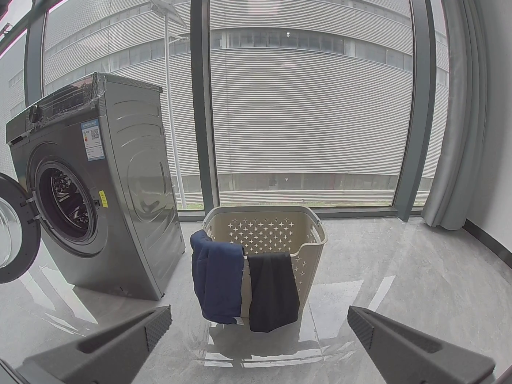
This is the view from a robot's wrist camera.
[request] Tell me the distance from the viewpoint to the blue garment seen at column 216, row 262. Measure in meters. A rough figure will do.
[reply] 0.48 m
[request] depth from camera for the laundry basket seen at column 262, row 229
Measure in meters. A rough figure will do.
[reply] 0.76 m
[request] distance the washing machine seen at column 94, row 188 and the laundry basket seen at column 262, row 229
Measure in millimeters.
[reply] 617 mm
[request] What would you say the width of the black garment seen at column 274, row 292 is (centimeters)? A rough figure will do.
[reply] 13 cm
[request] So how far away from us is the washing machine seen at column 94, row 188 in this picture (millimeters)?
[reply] 476 mm
